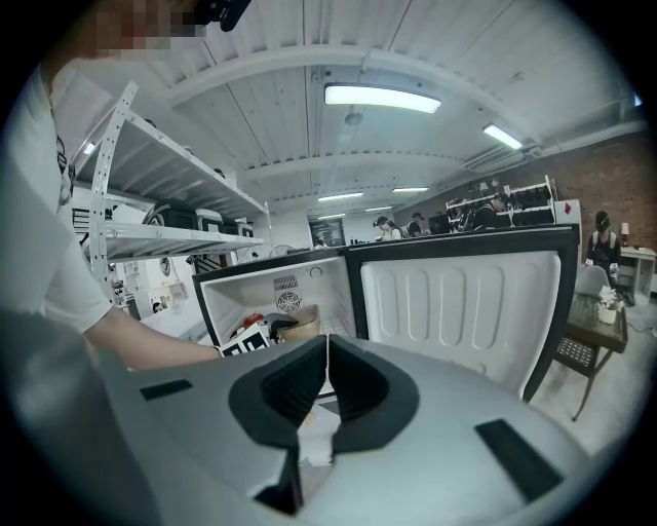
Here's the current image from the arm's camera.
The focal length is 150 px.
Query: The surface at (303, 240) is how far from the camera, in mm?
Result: The surface at (303, 240) sits about 4859mm away.
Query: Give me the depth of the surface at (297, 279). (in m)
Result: 0.573m, roughly.
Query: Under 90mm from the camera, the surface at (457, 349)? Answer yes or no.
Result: No.
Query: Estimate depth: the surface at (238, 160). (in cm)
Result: Looks like 208.3cm.
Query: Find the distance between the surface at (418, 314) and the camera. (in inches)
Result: Its depth is about 10.2in.
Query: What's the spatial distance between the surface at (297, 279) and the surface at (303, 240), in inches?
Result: Just about 172.9in.
